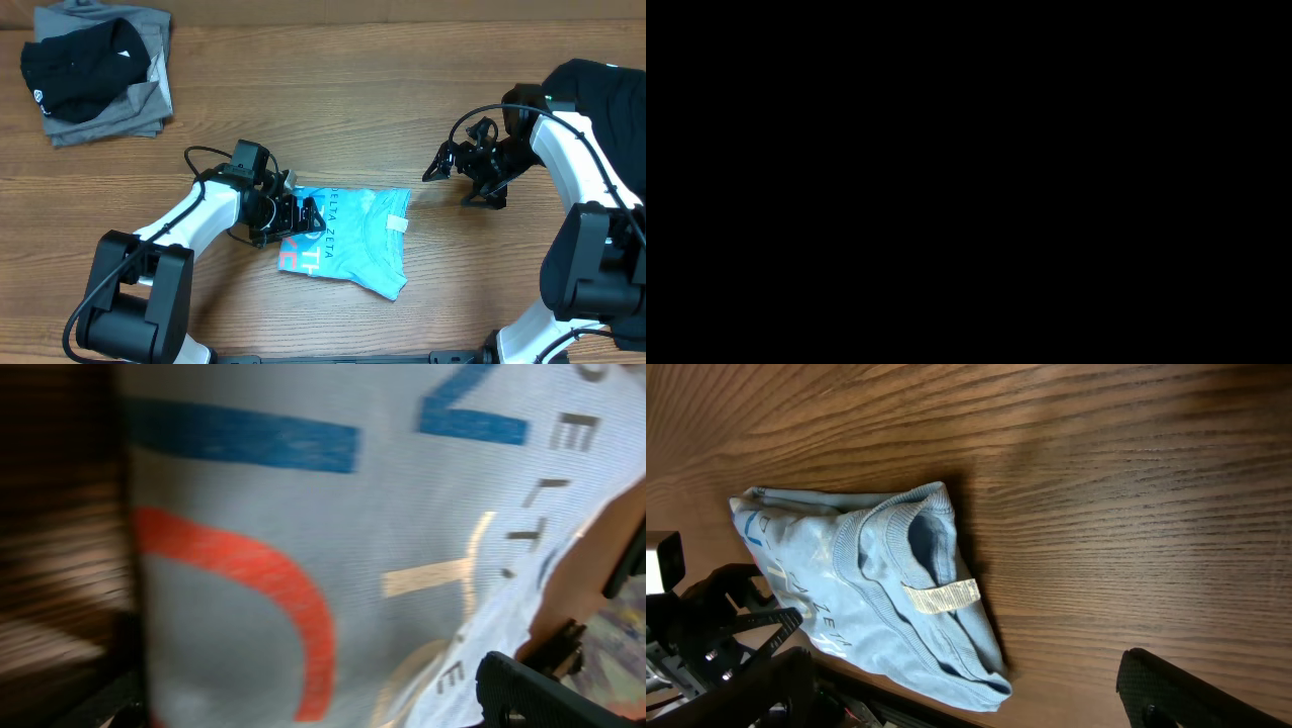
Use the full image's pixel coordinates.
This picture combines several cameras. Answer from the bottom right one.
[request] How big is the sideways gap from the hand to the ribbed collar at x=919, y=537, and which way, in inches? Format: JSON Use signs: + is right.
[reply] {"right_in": -1.0}
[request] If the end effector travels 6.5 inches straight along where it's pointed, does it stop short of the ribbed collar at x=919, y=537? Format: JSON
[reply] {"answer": false}
